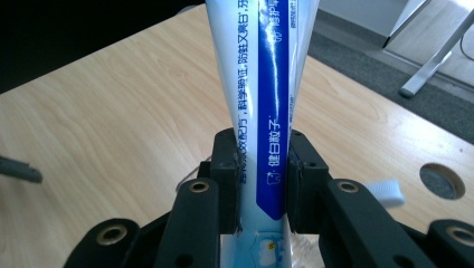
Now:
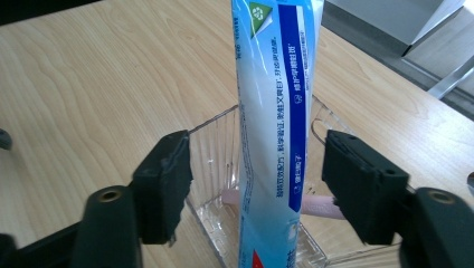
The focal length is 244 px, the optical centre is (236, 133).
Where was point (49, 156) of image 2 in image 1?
[79, 196]
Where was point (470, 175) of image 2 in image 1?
[421, 168]
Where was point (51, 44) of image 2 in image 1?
[63, 96]
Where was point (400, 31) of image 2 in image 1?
[378, 25]
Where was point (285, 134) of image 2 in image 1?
[253, 171]
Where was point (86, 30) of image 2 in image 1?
[90, 80]
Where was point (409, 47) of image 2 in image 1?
[388, 39]
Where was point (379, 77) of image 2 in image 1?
[345, 90]
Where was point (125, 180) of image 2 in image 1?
[142, 208]
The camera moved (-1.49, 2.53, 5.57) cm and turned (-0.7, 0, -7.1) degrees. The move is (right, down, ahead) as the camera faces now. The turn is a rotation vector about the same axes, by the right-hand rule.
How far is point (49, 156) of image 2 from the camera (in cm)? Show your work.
Same point in image 1: (79, 196)
Lens distortion: small
Without the rotation = (79, 196) rotated by (0.7, 0, 7.1) degrees = (73, 173)
Shift in x = 73 - 49 = 24 px
Pixels from centre = 73 - 236 = -163 px
Depth = (focal length * move right - pixels from centre * move ahead) / shift = (244 * (-1.49) - (-163) * 5.57) / 24 = (-363.56 - (-907.91)) / 24 = 544.35 / 24 = 22.7 cm
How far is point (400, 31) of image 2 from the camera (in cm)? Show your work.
Same point in image 1: (378, 25)
Lens distortion: small
Without the rotation = (378, 25) rotated by (0.7, 0, 7.1) degrees = (391, 40)
Shift in x = 391 - 400 = -9 px, too small to triangulate
Depth by eye: about 133.5 cm
